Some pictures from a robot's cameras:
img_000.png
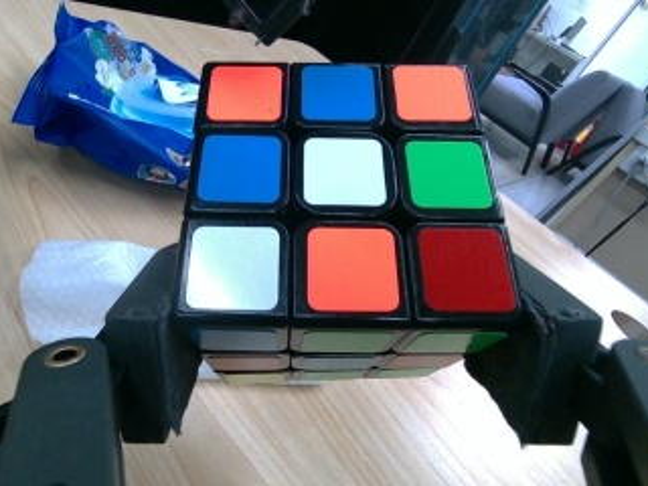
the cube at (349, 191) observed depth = 8 centimetres
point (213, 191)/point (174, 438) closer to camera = point (213, 191)
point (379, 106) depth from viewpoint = 9 centimetres
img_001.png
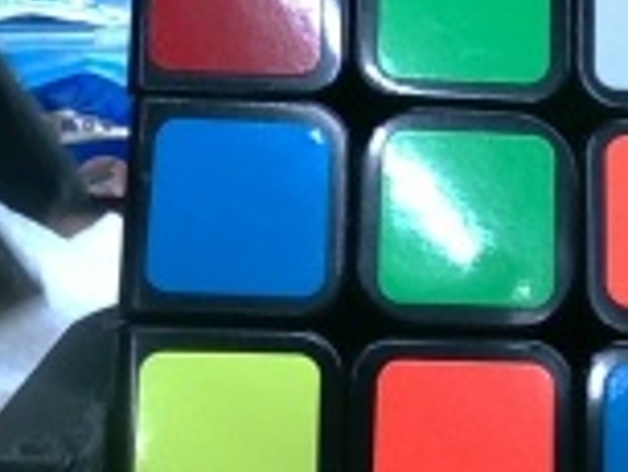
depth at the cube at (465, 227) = 8 centimetres
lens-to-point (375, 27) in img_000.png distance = 137 centimetres
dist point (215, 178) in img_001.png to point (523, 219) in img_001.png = 3 centimetres
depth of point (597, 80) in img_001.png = 8 centimetres
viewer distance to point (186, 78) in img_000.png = 32 centimetres
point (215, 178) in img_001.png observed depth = 8 centimetres
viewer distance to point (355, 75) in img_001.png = 8 centimetres
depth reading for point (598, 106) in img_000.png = 318 centimetres
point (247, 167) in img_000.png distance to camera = 8 centimetres
